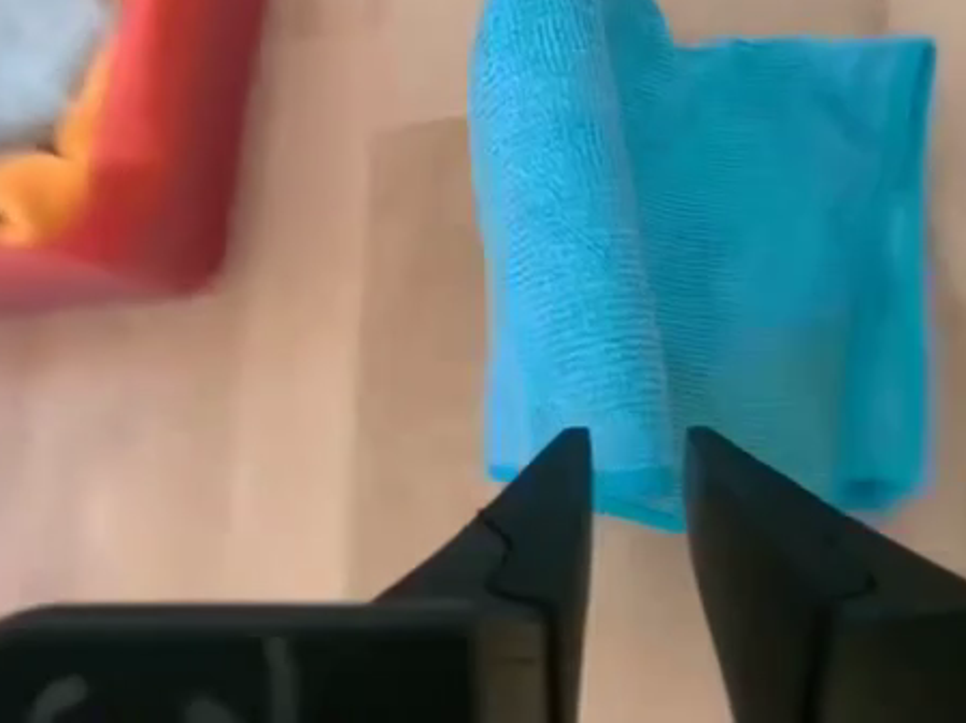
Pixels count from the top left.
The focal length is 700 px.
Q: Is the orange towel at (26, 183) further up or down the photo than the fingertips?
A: up
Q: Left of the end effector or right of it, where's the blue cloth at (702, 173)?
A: right
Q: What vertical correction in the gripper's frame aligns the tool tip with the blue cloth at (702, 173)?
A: up 3.3 cm
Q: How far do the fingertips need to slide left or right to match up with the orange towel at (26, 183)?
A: left 16.9 cm
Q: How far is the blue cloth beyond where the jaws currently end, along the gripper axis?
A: about 10.4 cm
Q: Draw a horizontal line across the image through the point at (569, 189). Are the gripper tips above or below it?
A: below
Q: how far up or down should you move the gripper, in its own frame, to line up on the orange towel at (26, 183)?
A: up 3.0 cm
